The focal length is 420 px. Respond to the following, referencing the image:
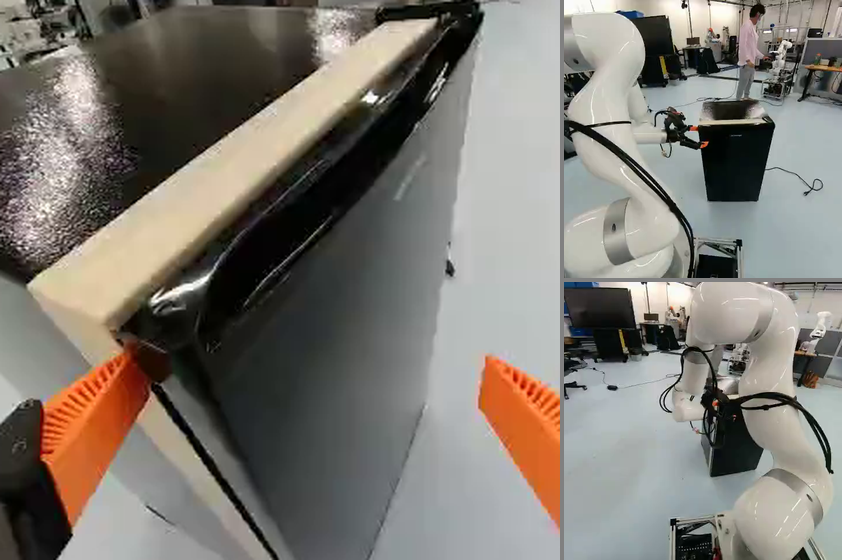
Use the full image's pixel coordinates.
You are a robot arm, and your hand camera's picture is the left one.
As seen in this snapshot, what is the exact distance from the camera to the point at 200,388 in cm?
17.5

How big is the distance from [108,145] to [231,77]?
12.3 centimetres

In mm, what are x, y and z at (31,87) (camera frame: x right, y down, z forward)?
(-222, -174, 393)

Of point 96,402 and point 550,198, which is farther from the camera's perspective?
point 550,198

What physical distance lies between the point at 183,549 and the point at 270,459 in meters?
0.707

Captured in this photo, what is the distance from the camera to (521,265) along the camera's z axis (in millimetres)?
1194

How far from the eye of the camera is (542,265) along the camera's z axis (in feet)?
3.869

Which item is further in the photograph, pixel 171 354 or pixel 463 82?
pixel 463 82

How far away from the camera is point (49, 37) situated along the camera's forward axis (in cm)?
238.2

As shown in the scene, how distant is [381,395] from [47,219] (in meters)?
0.375

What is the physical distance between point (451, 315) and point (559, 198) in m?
0.715

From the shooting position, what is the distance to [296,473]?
29.4 cm

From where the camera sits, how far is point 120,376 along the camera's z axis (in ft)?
0.532

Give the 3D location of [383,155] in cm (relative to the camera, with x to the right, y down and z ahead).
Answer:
(6.8, -8.0, 26.3)

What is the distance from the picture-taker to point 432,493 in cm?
79.2

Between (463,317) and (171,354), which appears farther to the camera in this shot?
(463,317)

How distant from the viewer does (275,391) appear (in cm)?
22.7
